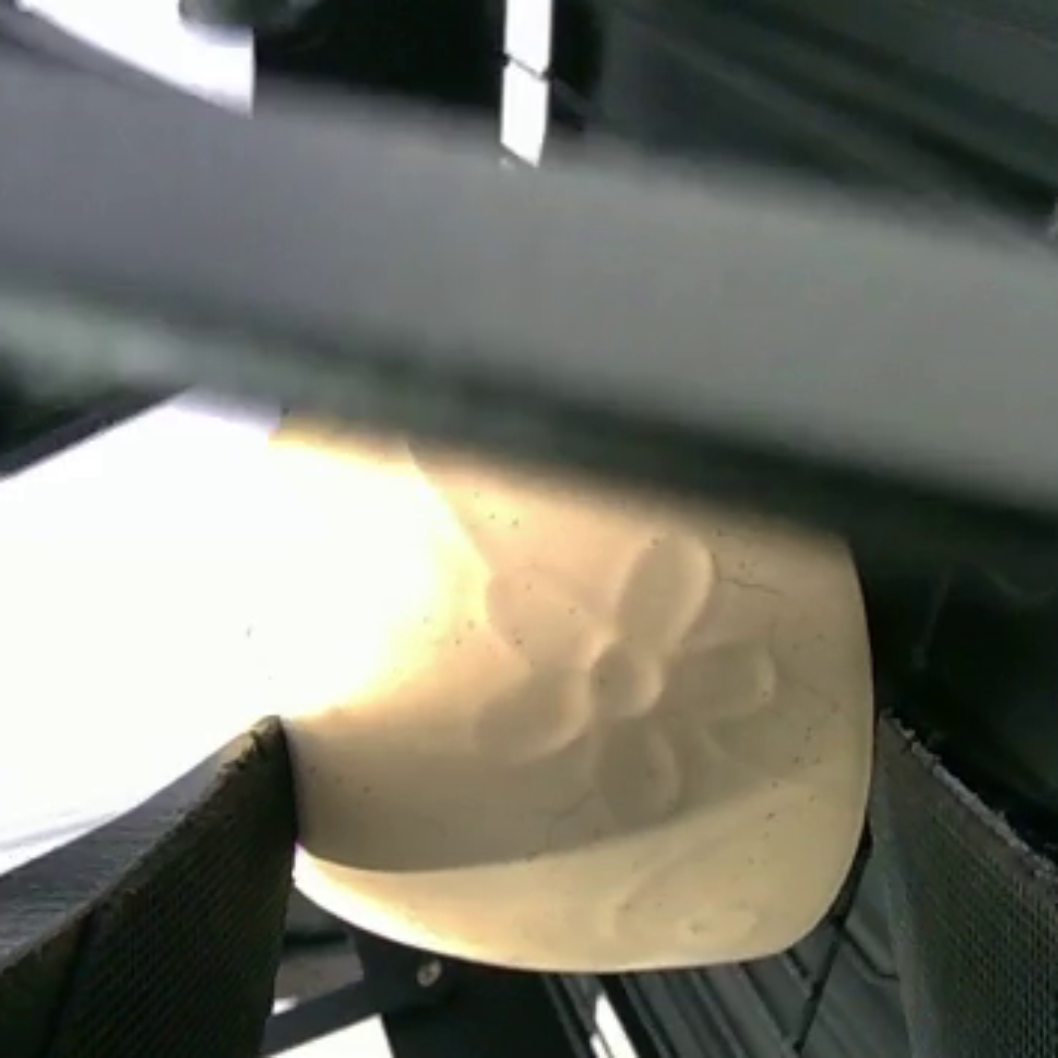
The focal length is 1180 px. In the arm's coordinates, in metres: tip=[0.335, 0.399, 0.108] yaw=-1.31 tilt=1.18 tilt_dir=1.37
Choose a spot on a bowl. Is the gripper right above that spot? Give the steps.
Bowl: pixel (609, 698)
Spot straight below the gripper: (591, 708)
Gap right in the image ≈ 0.014 m
Gap up in the image ≈ 0.011 m
Image right, in the arm's axes = (cos(yaw), sin(yaw)) = (cos(-1.31), sin(-1.31)) = (0.258, -0.966)
Image up, in the arm's axes = (-sin(yaw), cos(yaw)) = (0.966, 0.258)
Move = gap right × image right + gap up × image up = 0.014 × (0.258, -0.966) + 0.011 × (0.966, 0.258) = (0.014, -0.011) m
New position = tip + move = (0.335, 0.399) + (0.014, -0.011) = (0.349, 0.388) m
Distance to move = √(0.014² + (-0.011)²) = 0.018 m
Lined up (within 0.02 m)? 0.018 < 0.02, so yes
